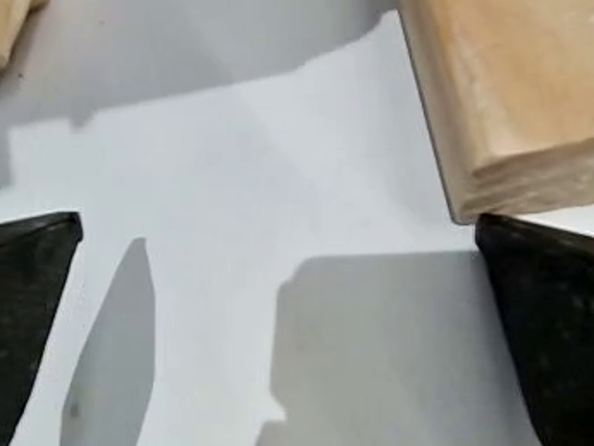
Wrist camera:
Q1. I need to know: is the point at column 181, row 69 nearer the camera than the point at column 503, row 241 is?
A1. no

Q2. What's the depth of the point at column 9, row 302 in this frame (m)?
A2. about 0.076 metres

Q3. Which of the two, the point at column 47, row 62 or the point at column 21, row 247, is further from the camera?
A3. the point at column 47, row 62

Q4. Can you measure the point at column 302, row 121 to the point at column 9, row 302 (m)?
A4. about 0.073 metres

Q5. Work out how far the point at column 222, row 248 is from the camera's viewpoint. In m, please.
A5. about 0.116 metres

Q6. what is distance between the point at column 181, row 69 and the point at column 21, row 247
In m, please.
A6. about 0.076 metres

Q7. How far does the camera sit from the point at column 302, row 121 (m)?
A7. about 0.122 metres

